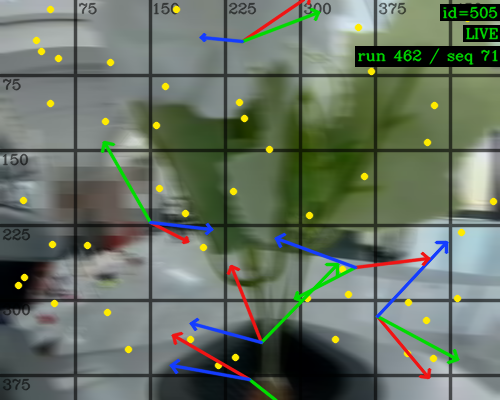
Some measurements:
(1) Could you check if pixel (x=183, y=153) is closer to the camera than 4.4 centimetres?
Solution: nope
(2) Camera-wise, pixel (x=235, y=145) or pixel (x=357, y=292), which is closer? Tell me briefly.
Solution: Should be pixel (x=235, y=145).
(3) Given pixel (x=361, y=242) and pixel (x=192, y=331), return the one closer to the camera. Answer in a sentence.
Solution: Pretty sure it's pixel (x=192, y=331).
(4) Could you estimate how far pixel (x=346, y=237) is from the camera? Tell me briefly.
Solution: Roughly 214.8 centimetres.
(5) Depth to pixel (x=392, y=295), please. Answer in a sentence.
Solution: It's 24.5 centimetres away.
